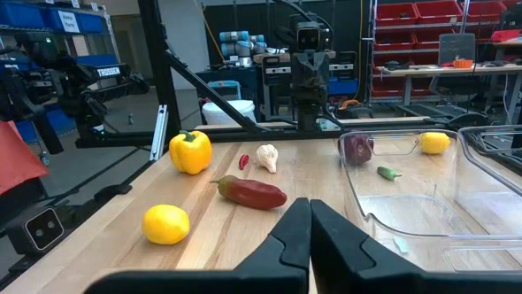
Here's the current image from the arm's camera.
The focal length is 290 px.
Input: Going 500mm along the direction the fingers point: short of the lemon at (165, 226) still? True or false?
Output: false
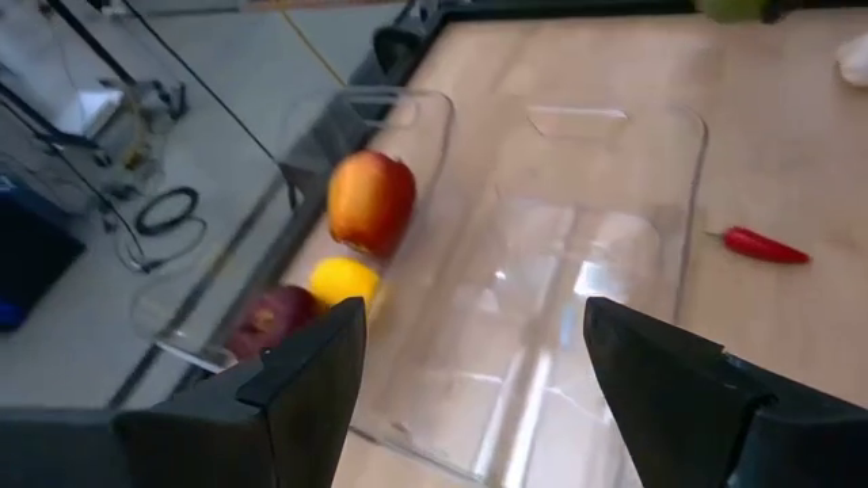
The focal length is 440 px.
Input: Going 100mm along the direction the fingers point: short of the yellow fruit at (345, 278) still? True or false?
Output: true
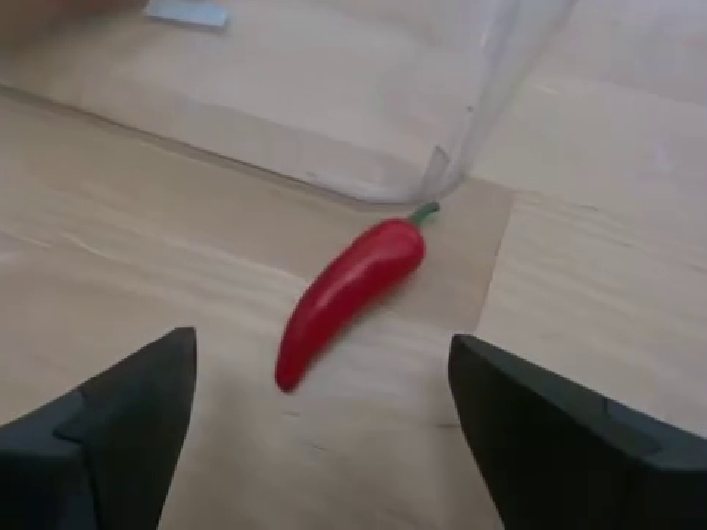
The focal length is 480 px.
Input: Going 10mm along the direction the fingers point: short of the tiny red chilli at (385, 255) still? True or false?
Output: true
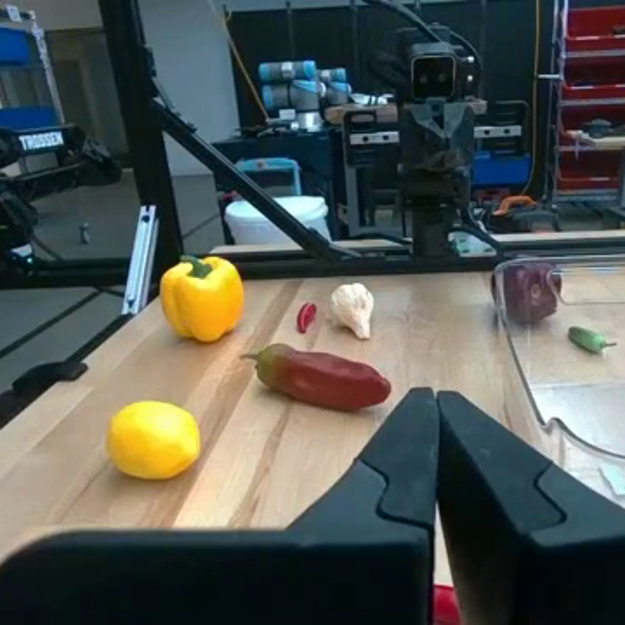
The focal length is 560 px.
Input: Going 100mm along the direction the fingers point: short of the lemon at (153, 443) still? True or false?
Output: true
